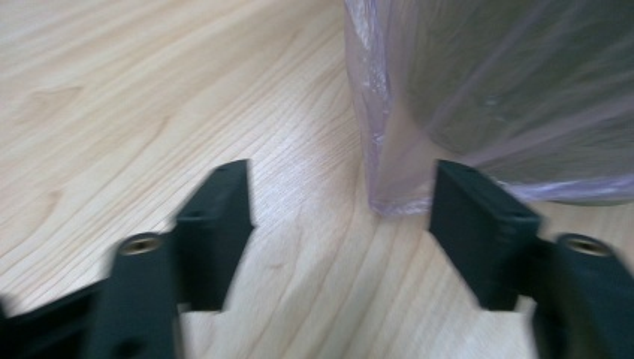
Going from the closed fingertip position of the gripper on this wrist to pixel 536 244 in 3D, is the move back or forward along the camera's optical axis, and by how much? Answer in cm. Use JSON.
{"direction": "back", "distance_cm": 4.3}

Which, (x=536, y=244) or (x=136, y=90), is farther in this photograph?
(x=136, y=90)

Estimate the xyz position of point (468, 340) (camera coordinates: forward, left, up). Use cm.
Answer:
(12.3, -5.8, -6.1)

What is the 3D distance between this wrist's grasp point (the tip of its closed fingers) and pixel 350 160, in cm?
5.8

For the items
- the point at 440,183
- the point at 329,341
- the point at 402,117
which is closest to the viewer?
the point at 440,183

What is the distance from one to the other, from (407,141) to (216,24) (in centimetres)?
16.5

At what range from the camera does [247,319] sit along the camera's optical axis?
0.126 metres

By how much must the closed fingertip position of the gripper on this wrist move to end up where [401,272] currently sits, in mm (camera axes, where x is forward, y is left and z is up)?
(25, -26, -37)

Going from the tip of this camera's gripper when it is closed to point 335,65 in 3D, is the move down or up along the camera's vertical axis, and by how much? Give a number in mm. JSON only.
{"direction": "up", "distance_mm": 76}

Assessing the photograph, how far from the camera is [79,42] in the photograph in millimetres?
221

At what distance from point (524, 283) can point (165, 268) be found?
7.6cm

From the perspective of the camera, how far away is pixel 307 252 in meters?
0.141

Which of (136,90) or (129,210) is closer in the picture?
(129,210)

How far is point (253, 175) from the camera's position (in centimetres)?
16.3

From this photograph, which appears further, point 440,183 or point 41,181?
point 41,181

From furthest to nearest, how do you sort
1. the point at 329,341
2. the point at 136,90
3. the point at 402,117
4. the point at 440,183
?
1. the point at 136,90
2. the point at 402,117
3. the point at 329,341
4. the point at 440,183

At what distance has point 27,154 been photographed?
0.554 ft

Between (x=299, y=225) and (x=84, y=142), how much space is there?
0.127 metres

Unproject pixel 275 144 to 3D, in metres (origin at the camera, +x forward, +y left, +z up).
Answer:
(0.174, 0.022, 0.019)

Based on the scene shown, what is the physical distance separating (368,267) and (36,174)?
0.557 feet

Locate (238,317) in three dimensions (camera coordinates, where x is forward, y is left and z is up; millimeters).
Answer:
(127, 31, -54)

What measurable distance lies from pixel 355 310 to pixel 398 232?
1.56 inches

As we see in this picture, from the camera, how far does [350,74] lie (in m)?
0.204

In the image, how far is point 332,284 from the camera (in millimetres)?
134

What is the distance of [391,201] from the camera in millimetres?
154

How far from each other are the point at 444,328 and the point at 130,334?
0.373 ft

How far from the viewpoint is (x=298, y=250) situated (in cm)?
14.2
